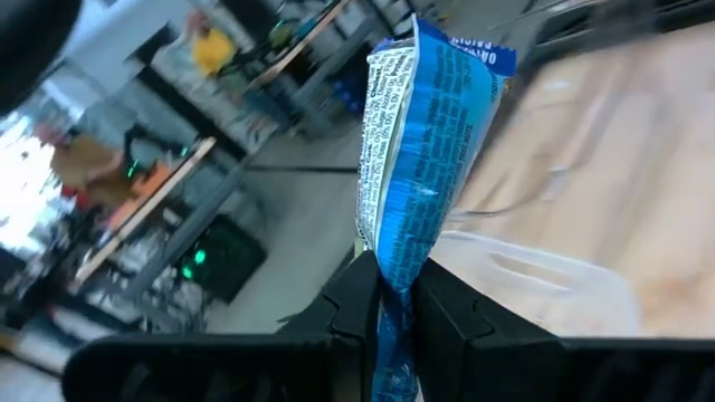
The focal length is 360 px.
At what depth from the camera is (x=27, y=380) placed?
2.260 meters

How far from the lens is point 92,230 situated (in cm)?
211.9

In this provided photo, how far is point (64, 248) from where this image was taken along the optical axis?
214.6cm

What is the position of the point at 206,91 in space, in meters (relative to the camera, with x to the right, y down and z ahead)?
(-1.642, -1.208, 3.839)

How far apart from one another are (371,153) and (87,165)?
2.939 metres

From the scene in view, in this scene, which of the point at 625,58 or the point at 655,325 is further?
the point at 625,58

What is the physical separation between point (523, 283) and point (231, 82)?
373.8cm

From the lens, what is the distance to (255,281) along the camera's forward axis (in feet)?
8.097

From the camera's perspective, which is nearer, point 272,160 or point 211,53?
point 211,53

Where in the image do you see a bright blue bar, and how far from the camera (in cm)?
(419, 146), 8.0 cm

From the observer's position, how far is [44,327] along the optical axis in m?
2.153

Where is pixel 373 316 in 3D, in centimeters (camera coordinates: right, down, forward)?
(0.3, 2.3, 7.2)

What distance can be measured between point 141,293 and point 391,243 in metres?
2.538

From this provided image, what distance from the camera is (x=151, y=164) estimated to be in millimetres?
2465

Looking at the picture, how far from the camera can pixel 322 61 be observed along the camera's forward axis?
3249 millimetres

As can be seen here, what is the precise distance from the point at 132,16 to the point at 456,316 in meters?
4.291

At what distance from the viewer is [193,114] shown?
3.789m
